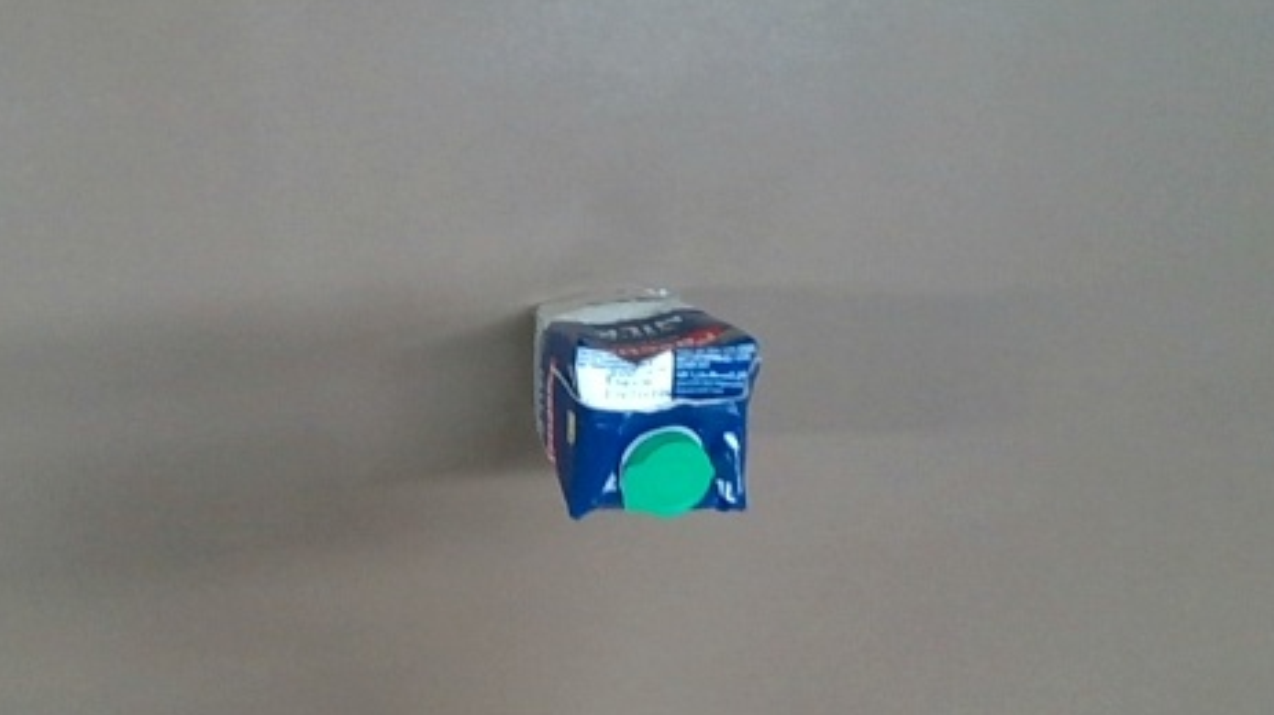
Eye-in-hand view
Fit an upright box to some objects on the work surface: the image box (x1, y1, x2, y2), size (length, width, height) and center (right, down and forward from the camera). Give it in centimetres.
blue milk carton: [534, 289, 759, 517], [7.5, 6.8, 21.4], [-0.7, 0.1, 47.0] cm

